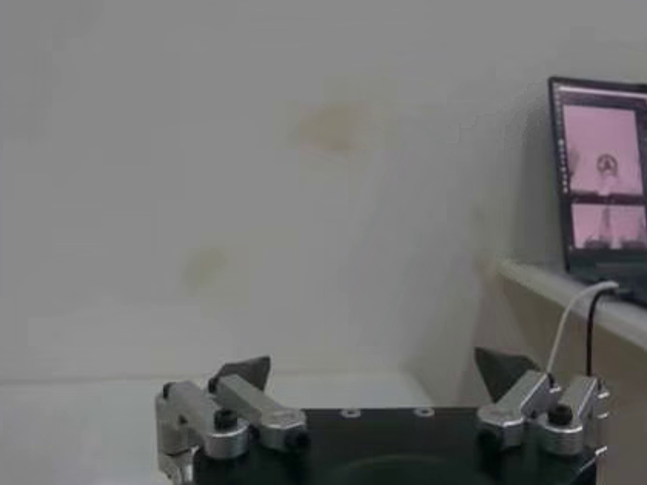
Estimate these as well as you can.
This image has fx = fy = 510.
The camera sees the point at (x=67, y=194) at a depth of 60.5 cm.
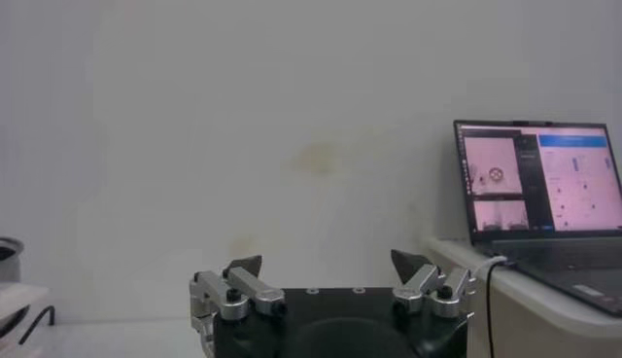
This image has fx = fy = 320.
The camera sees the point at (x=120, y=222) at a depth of 61.4 cm.
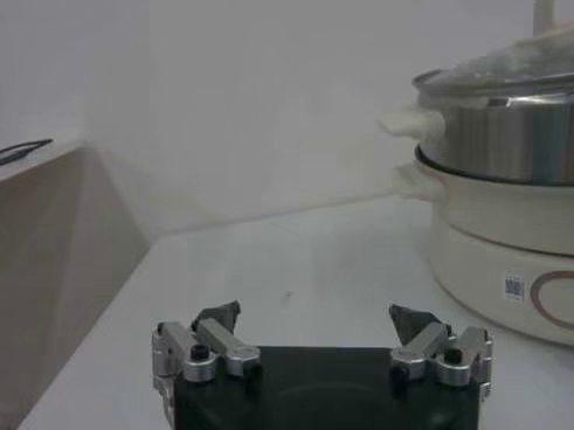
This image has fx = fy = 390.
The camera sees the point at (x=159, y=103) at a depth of 64.9 cm.
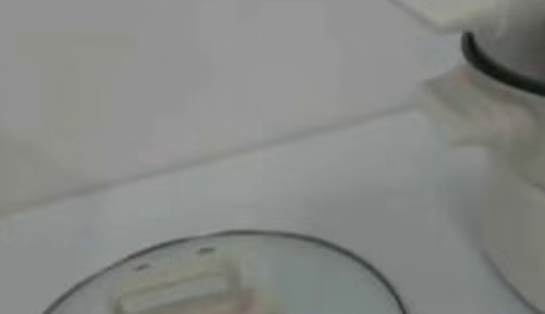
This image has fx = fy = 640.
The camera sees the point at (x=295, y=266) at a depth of 48.4 cm.
